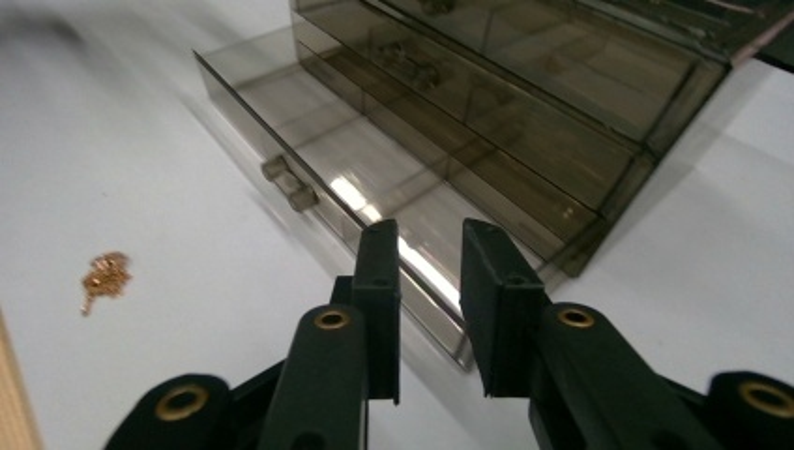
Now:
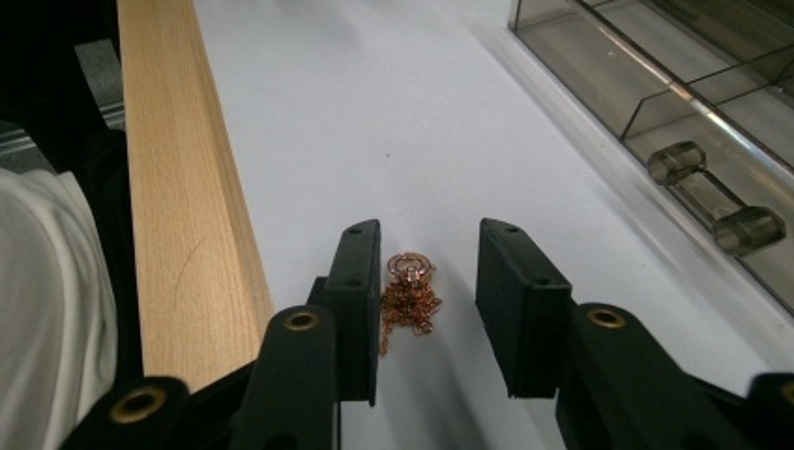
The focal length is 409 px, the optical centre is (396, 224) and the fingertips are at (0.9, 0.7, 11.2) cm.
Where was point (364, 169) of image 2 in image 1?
[86, 205]
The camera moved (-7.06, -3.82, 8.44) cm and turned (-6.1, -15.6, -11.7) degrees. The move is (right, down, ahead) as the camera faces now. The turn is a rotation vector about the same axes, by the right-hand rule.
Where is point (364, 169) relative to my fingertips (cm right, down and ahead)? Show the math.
Same point in image 1: (86, 205)
Lens distortion: small
Without the rotation = (86, 205) rotated by (6.1, 15.6, 11.7) degrees = (243, 122)
Disparity in x = 243 - 364 = -121 px
Pixels from centre = 243 - 396 = -153 px
Depth = (focal length * move right - pixels from centre * move ahead) / disparity = (409 * (-7.06) - (-153) * 8.44) / (-121) = (-2887.54 - (-1291.32)) / (-121) = -1596.22 / (-121) = 13.2 cm
Right of the camera = (x - centre x) * depth / focal length = (364 - 396) * 13.2 / 409 = -1.0 cm
Down from the camera = (y - centre y) * depth / focal length = (169 - 224) * 13.2 / 409 = -1.8 cm
From the fingertips = (right, down, depth) - fingertips = (-1.0, -1.8, 13.2) - (0.9, 0.7, 11.2) = (-1.9, -2.5, 2.0) cm
Between the fingers? no
